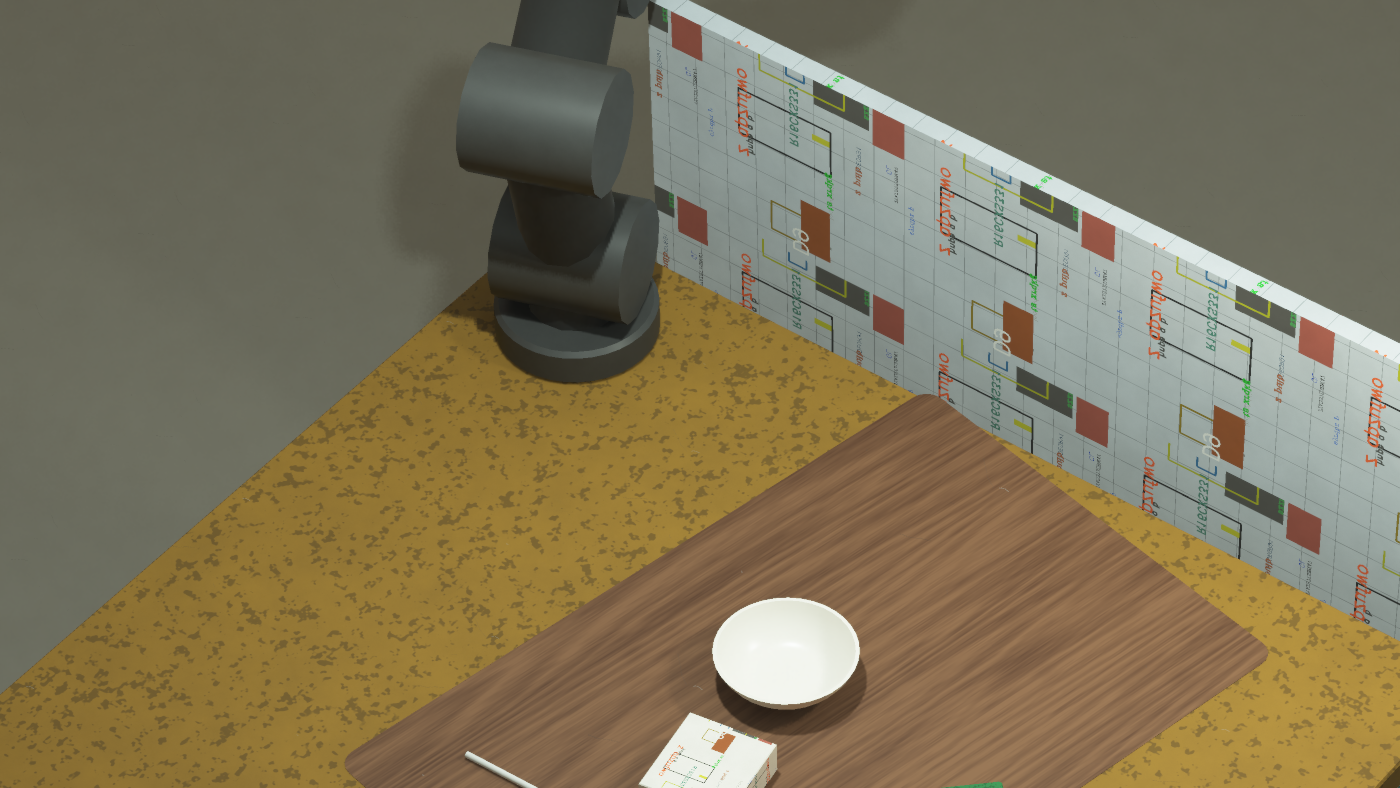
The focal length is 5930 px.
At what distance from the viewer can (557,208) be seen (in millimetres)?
4784

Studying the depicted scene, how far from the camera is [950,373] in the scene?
510.8 centimetres

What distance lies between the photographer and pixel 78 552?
19.458 feet

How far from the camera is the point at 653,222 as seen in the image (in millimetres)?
4914

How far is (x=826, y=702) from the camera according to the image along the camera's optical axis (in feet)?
15.276

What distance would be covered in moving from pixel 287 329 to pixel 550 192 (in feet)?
4.696

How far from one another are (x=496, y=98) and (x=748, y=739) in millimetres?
552

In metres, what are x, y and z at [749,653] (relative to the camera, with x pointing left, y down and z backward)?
(-0.039, 0.205, -4.686)

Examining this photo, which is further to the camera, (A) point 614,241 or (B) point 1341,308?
(B) point 1341,308

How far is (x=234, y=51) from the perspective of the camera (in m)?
6.480

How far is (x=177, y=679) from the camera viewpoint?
469.0cm

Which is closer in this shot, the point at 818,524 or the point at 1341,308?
the point at 818,524

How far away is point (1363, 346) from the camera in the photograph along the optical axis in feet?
15.565

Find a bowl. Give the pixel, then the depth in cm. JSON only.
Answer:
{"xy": [786, 652], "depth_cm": 469.0}

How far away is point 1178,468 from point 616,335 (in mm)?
490

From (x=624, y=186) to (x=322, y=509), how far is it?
60.35 inches

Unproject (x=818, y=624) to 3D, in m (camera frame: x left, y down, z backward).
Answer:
(-0.094, 0.182, -4.691)

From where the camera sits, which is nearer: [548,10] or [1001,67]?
[548,10]
